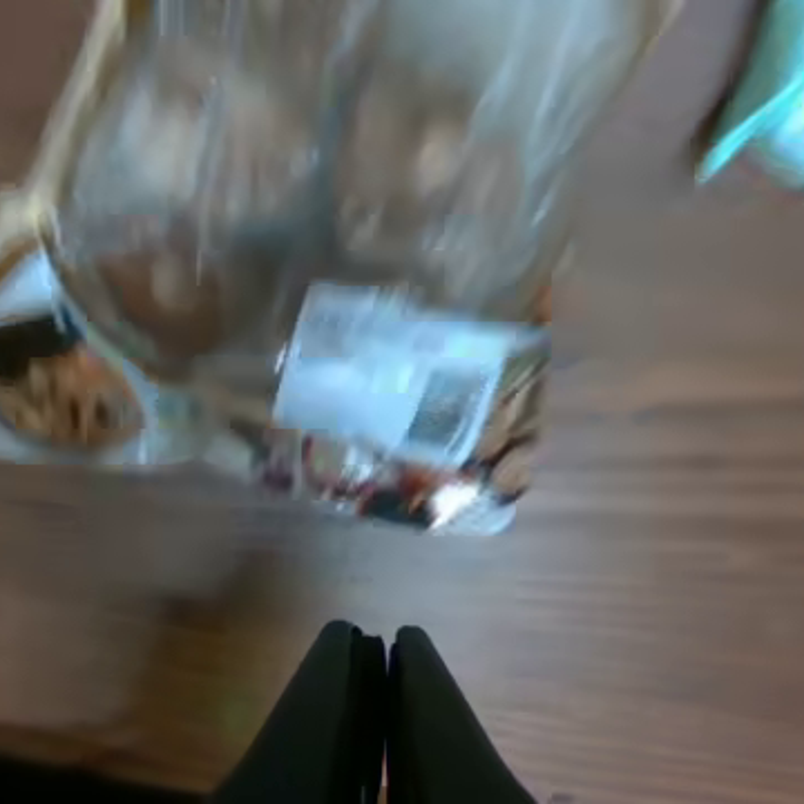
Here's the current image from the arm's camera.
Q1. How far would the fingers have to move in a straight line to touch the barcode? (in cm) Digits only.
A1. 8.6

